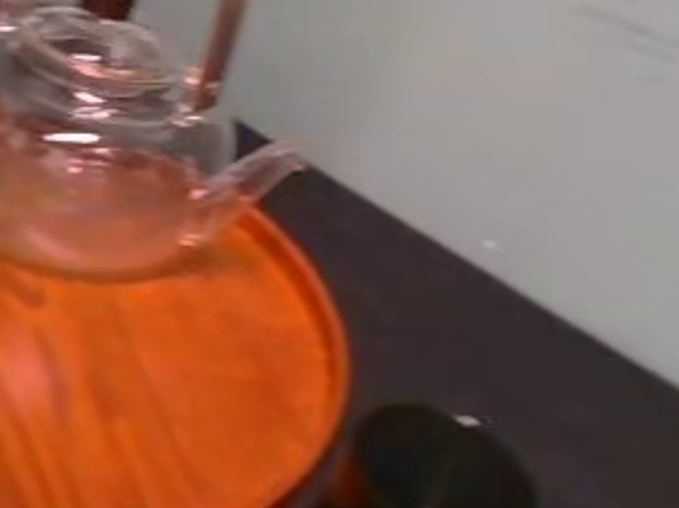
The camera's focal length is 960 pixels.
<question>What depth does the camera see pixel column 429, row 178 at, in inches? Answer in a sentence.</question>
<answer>Pixel column 429, row 178 has a depth from the camera of 24.1 inches.</answer>
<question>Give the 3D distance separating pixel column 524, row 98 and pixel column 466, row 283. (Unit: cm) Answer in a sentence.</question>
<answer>A straight line from pixel column 524, row 98 to pixel column 466, row 283 would be 11.3 centimeters long.</answer>
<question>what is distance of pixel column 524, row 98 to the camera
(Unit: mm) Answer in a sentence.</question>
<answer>Measured from the camera, pixel column 524, row 98 is 567 millimeters away.</answer>
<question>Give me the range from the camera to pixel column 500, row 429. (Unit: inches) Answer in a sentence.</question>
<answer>The estimated depth of pixel column 500, row 429 from the camera is 17.4 inches.</answer>
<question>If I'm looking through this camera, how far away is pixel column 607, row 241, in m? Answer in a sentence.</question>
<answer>From where the picture was taken, pixel column 607, row 241 is about 0.561 meters away.</answer>
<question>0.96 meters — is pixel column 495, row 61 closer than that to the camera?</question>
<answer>yes</answer>
